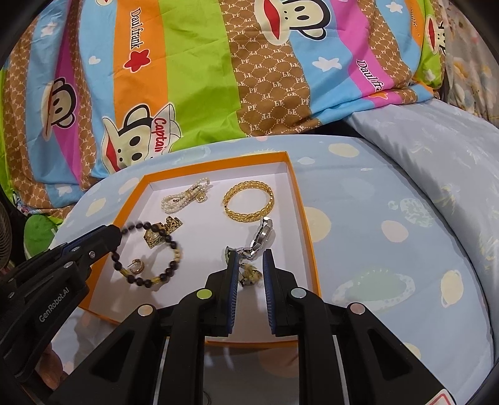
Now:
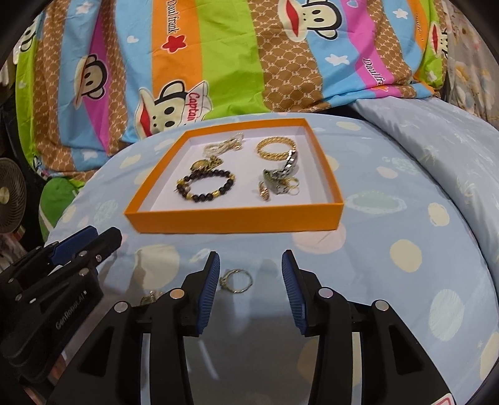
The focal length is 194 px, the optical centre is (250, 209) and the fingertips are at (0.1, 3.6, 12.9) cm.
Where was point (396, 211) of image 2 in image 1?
[402, 300]
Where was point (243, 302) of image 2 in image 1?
out of view
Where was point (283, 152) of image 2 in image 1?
[256, 211]
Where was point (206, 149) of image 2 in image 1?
[165, 202]
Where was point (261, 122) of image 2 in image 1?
[232, 160]
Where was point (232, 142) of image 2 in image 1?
[195, 191]
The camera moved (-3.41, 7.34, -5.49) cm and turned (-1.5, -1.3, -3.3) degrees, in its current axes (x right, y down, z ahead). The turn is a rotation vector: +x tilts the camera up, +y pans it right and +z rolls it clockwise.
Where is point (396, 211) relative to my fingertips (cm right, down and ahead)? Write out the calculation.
Match in image 1: (402, 300)
Lens distortion: too large to triangulate
Depth by eye ≈ 15.9 cm
Right of the camera ≈ 15.1 cm
Down from the camera ≈ 0.2 cm
Offset = (right, down, depth) - fingertips = (15.1, 0.2, 15.9) - (0.1, 3.6, 12.9) = (15.0, -3.4, 3.0) cm
Between the fingers? no
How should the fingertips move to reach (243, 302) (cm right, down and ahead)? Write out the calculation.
Match in image 1: out of view, so can't triangulate
Depth by eye ≈ 12.7 cm
Right of the camera ≈ -0.5 cm
Down from the camera ≈ 6.6 cm
Offset = (right, down, depth) - fingertips = (-0.5, 6.6, 12.7) - (0.1, 3.6, 12.9) = (-0.6, 3.0, -0.2) cm
Between the fingers? no
